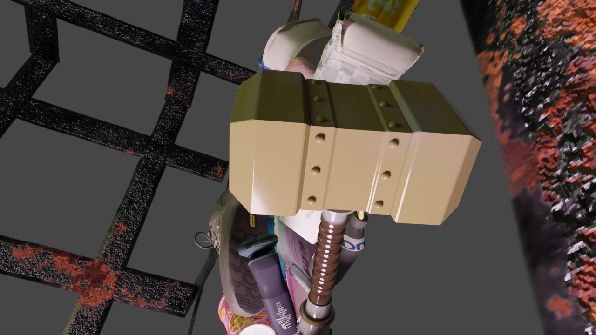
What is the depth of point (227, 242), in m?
0.652
